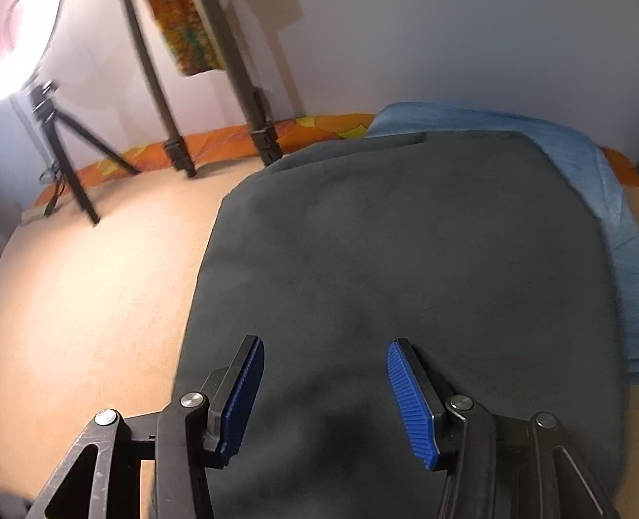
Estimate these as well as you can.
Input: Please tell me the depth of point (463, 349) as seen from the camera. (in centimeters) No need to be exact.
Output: The camera is 11 cm from point (463, 349).
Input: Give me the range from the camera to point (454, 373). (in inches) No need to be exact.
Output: Point (454, 373) sits about 4 in away.
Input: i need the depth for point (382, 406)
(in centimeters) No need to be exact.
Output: The camera is 11 cm from point (382, 406).
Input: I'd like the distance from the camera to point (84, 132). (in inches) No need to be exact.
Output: That's 11 in.
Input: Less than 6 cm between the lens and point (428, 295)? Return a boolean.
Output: False
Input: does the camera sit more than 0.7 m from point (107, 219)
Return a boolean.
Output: False
